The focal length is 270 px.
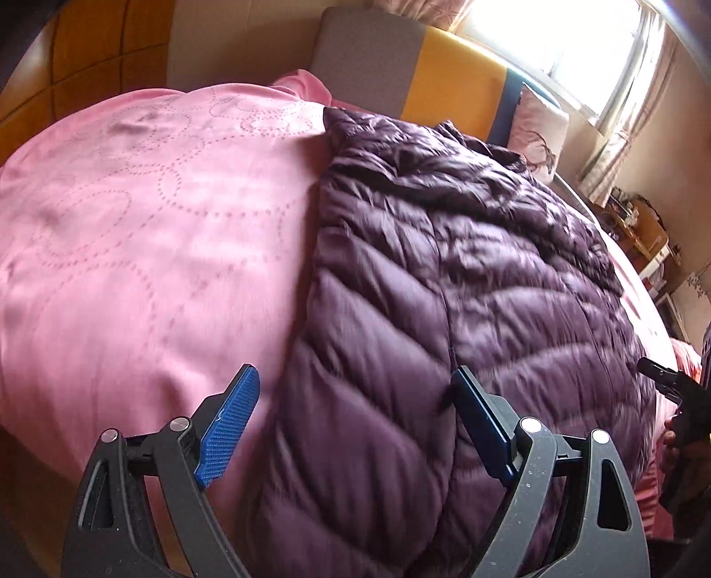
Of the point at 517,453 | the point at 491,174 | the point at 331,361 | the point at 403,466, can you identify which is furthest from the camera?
the point at 491,174

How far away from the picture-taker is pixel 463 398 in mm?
99

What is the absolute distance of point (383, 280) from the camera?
142 mm

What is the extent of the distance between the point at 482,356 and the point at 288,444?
0.338ft

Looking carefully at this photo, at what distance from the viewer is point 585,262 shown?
0.821 feet

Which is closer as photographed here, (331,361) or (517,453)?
(517,453)

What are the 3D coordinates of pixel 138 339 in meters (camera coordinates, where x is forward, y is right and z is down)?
(0.103, -0.106, 0.024)

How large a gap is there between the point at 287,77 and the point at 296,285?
2.829 ft

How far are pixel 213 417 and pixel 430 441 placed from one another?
82mm

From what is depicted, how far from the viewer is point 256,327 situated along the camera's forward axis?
12.9 cm

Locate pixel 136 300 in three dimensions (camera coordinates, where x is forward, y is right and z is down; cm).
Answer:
(11.5, -11.9, 0.5)

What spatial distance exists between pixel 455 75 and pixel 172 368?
1.20 m

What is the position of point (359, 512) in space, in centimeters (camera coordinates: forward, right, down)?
(7.6, 0.2, 8.1)

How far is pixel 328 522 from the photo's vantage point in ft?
0.24

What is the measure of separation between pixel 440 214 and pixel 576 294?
0.15 m

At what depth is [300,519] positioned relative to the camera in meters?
0.07

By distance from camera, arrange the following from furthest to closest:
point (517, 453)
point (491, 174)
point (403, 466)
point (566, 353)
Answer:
point (491, 174) → point (566, 353) → point (403, 466) → point (517, 453)

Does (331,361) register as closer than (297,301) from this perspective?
Yes

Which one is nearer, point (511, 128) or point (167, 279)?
point (167, 279)

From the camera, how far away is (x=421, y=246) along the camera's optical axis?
171 mm

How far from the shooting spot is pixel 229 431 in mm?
77

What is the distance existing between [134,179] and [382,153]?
0.24 metres

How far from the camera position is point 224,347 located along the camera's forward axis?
4.61 inches
